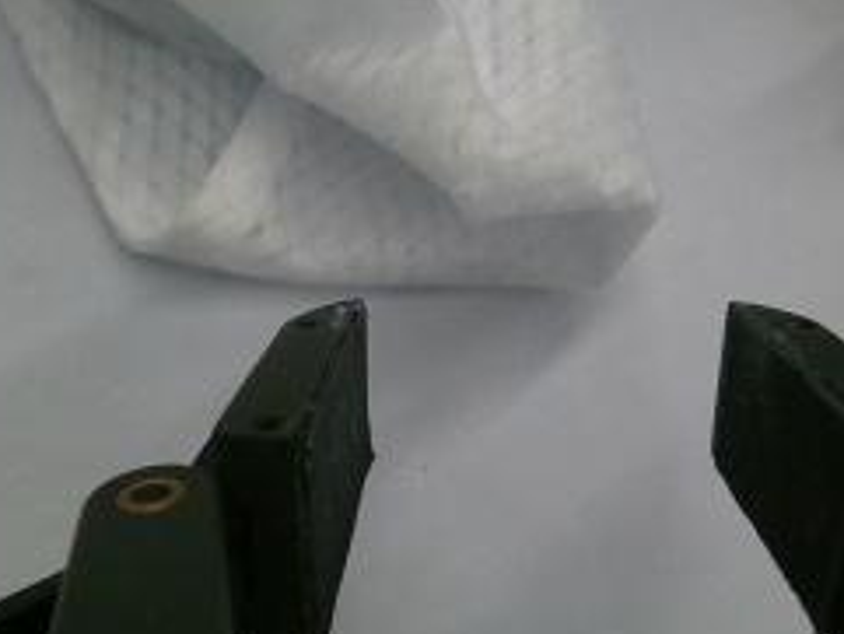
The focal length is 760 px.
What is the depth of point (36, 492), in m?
0.12
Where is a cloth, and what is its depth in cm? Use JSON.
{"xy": [341, 103], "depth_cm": 12.9}
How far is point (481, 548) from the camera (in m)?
0.14
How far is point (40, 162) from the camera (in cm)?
14.3
